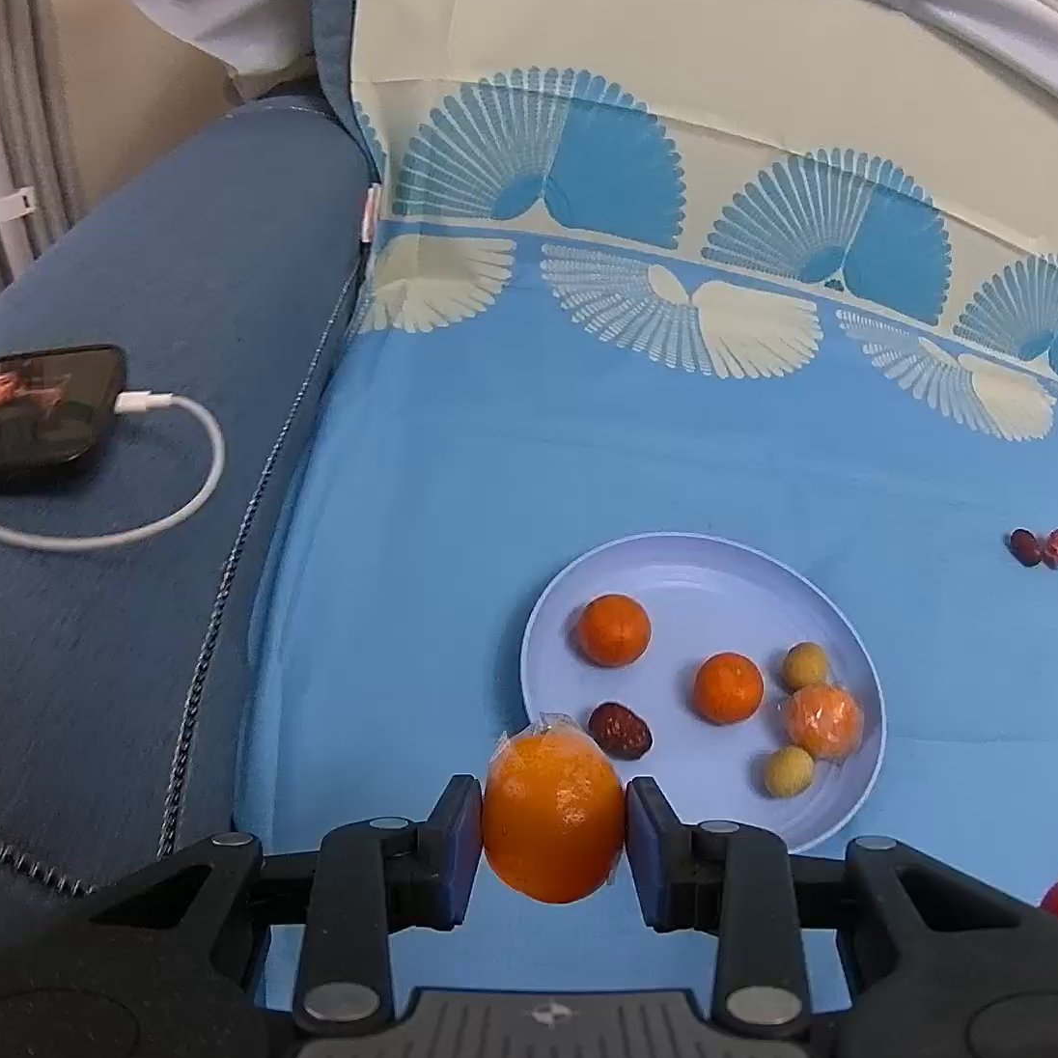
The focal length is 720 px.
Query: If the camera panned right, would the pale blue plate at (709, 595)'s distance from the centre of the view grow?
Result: No.
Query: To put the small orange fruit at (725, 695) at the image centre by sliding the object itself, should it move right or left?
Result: Left.
